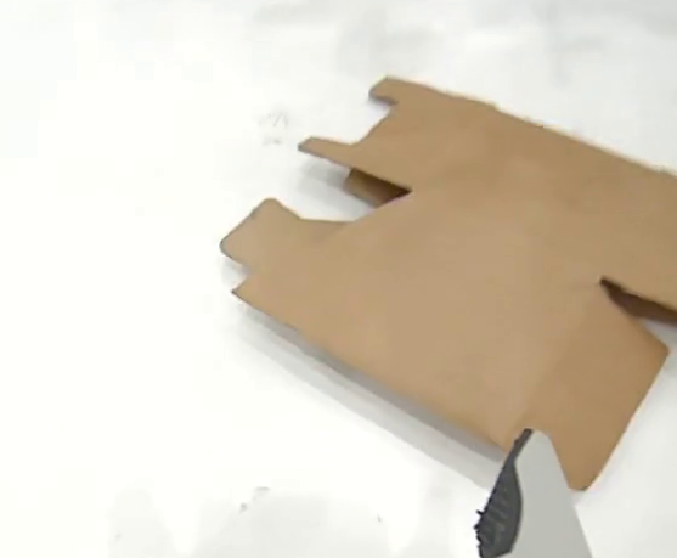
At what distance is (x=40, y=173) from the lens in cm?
30.8

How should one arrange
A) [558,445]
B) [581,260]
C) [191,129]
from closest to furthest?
[558,445] < [581,260] < [191,129]

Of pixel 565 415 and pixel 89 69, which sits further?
pixel 89 69

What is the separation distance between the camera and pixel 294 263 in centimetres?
24.6

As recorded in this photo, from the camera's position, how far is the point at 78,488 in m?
0.208

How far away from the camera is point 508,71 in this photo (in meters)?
0.333

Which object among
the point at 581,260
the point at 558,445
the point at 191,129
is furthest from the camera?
the point at 191,129

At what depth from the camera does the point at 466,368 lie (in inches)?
8.37

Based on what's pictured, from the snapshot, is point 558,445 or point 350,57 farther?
point 350,57

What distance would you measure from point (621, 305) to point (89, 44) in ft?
1.054

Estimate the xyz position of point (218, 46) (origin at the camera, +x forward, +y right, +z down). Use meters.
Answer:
(0.357, -0.068, -0.129)

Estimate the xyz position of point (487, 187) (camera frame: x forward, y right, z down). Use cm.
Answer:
(26.5, 6.0, -3.6)

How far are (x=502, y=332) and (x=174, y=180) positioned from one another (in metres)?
0.175

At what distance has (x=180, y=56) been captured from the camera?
1.159 feet

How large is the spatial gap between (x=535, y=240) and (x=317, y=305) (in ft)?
0.288

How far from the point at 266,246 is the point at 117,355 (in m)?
0.080

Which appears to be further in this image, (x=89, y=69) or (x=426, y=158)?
(x=89, y=69)

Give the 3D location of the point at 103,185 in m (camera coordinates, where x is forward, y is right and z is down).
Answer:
(0.301, -0.119, -0.049)

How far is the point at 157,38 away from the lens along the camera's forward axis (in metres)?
0.364

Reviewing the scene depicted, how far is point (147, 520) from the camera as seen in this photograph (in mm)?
201

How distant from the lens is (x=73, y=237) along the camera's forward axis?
0.925 feet

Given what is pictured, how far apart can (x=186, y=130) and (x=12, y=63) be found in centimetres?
13.5

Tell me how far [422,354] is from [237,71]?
0.206 m
